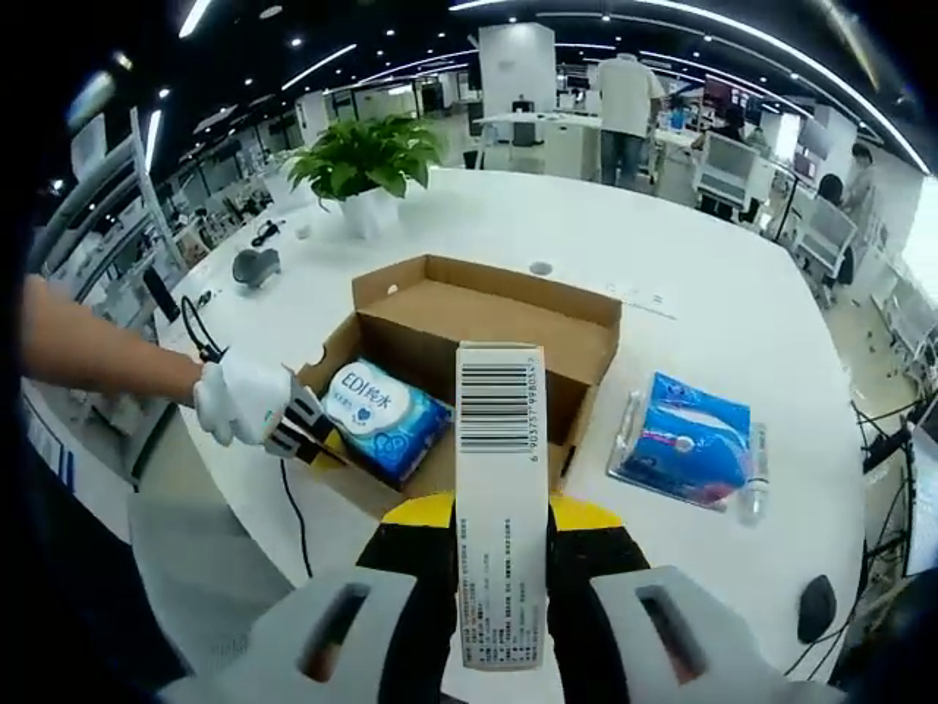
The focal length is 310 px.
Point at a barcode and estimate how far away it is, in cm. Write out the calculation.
Position in the image: (496, 392)
Edge pixels: (497, 364), (497, 452)
Size in pixels = 452 − 364 = 88 px
Actual size ≈ 2.8 cm
Depth = focal length × actual size ÷ size in pixels = 310 × 2.8 ÷ 88 = 9.9 cm
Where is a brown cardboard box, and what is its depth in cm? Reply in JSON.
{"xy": [425, 304], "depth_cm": 37.6}
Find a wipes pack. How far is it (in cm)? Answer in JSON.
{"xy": [386, 417], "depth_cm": 28.3}
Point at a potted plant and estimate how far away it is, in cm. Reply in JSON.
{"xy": [359, 165], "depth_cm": 52.4}
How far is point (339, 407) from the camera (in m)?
0.29
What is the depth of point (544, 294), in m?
0.40
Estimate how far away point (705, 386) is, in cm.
34.3
